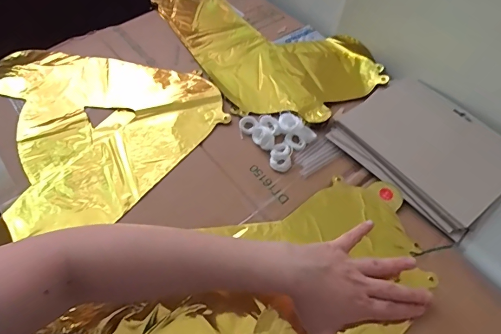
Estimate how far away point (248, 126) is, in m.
0.516
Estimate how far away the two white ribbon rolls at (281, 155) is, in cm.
49.3
